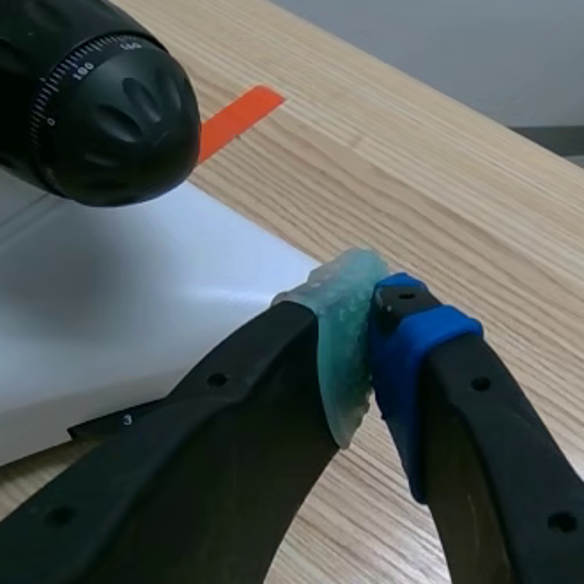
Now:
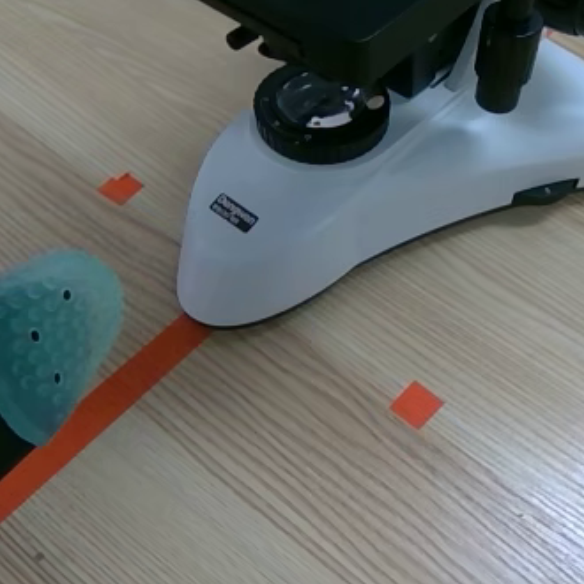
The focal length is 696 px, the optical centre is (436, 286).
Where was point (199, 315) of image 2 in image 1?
out of view
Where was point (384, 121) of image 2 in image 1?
out of view
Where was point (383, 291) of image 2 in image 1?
out of view
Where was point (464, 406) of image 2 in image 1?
out of view
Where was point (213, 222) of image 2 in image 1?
out of view
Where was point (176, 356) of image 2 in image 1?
out of view
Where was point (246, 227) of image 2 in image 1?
out of view
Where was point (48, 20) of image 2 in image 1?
out of view
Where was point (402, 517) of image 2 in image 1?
out of view
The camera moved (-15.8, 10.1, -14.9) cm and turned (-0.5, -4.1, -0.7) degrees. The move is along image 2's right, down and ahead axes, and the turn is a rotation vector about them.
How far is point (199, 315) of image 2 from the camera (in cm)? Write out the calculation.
Match in image 1: out of view, so can't triangulate
Estimated depth ≈ 33.8 cm
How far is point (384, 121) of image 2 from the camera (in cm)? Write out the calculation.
Match in image 1: out of view, so can't triangulate
Estimated depth ≈ 33.0 cm
